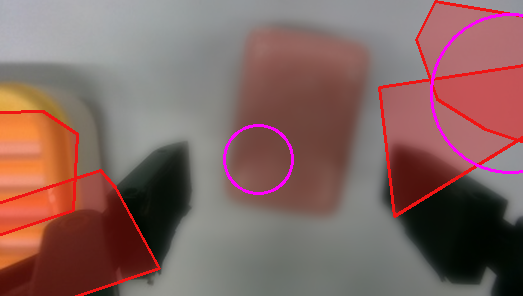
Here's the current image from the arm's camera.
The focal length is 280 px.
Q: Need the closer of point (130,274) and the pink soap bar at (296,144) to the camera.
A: Point (130,274)
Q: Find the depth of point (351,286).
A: 0.162 metres
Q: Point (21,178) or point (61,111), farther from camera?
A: Point (21,178)
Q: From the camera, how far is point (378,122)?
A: 0.144 metres
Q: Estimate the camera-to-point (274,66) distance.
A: 0.111 metres
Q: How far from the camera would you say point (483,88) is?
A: 0.141 metres
